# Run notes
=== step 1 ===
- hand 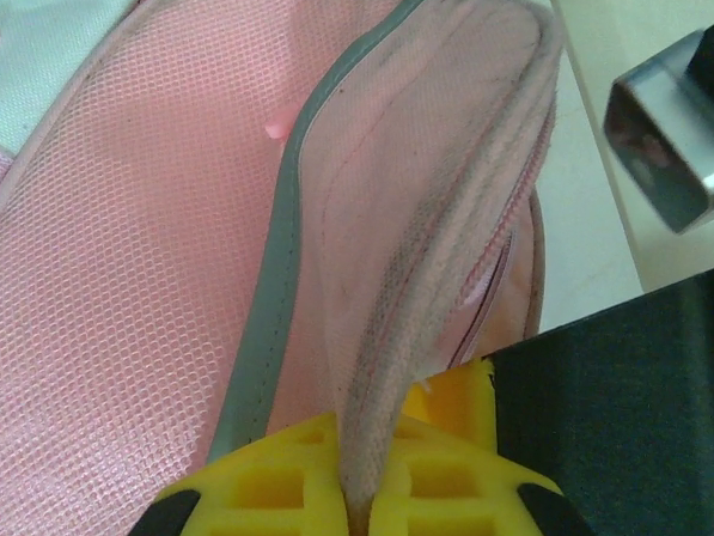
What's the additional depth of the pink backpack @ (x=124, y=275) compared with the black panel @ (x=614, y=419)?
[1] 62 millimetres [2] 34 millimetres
[1] 62 millimetres

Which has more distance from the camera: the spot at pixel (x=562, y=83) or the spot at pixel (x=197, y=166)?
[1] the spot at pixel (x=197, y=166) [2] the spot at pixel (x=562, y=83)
[2] the spot at pixel (x=562, y=83)

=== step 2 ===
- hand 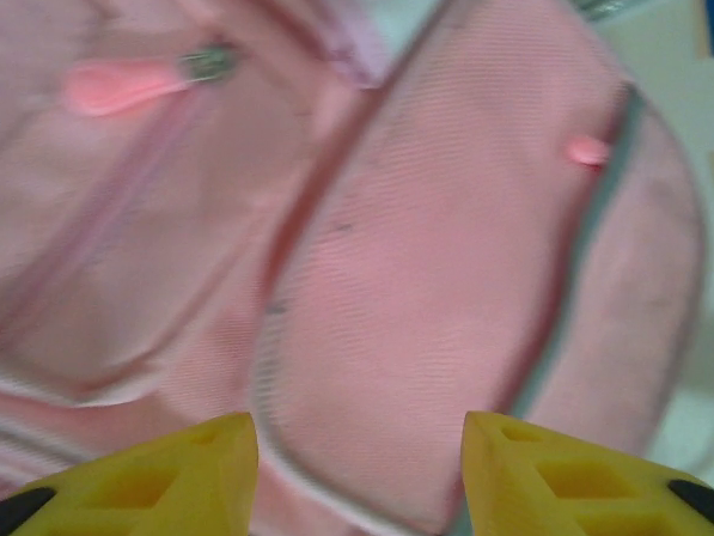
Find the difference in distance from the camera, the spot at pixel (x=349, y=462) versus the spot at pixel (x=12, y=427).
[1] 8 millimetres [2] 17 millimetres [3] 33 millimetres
[3] 33 millimetres

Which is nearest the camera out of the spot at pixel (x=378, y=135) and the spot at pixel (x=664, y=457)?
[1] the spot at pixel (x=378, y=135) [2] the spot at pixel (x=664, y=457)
[1] the spot at pixel (x=378, y=135)

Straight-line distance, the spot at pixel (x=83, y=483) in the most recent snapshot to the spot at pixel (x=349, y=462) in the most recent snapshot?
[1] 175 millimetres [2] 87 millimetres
[2] 87 millimetres

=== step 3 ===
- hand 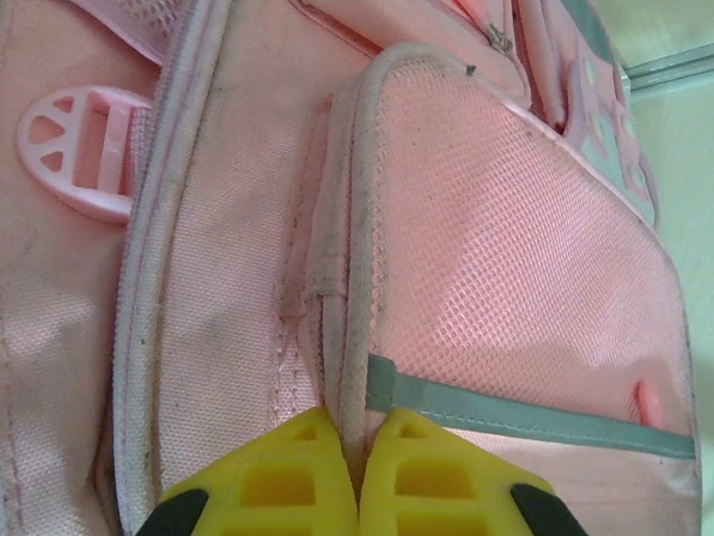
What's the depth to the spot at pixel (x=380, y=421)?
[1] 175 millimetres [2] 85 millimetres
[2] 85 millimetres

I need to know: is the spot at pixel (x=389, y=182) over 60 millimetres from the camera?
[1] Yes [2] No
[1] Yes

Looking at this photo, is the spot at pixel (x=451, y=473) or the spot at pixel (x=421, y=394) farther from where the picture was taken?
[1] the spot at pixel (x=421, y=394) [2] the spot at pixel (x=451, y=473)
[1] the spot at pixel (x=421, y=394)

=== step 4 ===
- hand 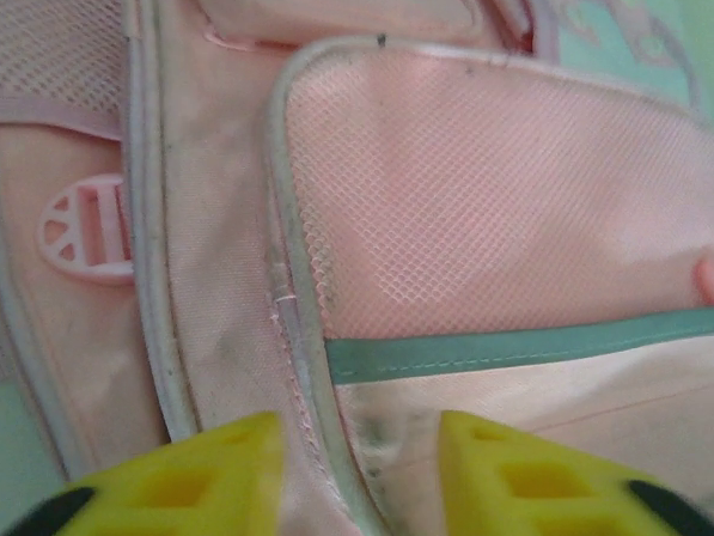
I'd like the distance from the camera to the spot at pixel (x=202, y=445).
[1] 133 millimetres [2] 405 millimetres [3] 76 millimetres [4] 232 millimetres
[3] 76 millimetres

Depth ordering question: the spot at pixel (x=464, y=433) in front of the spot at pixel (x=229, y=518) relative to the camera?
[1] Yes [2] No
[2] No

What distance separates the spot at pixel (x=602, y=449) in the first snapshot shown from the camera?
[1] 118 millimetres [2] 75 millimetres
[2] 75 millimetres

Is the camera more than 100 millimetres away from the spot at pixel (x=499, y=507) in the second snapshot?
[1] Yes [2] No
[2] No

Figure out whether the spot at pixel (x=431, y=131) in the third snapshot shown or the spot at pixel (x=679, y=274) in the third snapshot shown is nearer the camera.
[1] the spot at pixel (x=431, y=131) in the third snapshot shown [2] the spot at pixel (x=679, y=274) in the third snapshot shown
[1] the spot at pixel (x=431, y=131) in the third snapshot shown

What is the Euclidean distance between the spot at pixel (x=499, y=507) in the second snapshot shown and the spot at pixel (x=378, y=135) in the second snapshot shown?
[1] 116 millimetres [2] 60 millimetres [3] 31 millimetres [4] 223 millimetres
[1] 116 millimetres

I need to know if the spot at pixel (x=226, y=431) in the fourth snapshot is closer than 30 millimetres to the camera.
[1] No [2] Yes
[1] No

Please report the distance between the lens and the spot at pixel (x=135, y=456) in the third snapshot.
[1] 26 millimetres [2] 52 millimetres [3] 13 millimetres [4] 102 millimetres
[4] 102 millimetres

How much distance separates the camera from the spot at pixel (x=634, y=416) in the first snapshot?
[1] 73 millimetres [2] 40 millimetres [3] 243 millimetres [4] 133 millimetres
[1] 73 millimetres

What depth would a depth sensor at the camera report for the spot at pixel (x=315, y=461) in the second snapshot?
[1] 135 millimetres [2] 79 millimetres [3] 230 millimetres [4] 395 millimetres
[1] 135 millimetres

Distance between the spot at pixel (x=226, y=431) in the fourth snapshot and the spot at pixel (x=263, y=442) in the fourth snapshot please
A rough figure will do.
8 millimetres

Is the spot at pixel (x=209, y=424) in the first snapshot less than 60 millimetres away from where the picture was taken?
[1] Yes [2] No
[2] No

